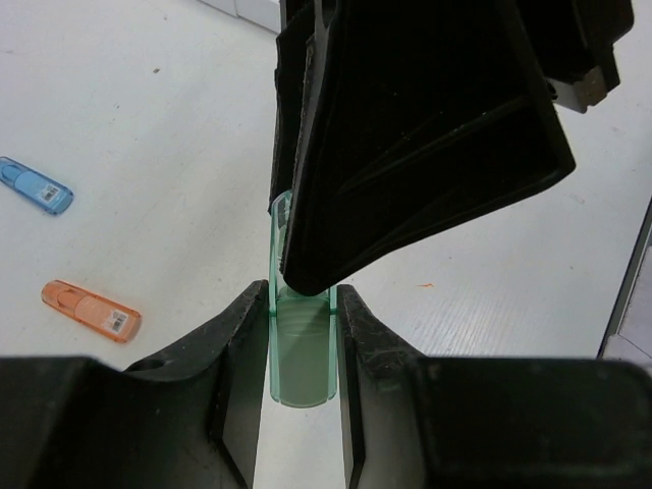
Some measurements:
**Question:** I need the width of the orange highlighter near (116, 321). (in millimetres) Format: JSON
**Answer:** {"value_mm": 25}

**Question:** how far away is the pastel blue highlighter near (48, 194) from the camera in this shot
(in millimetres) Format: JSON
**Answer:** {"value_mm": 347}

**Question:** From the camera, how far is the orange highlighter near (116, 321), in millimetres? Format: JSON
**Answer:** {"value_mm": 309}

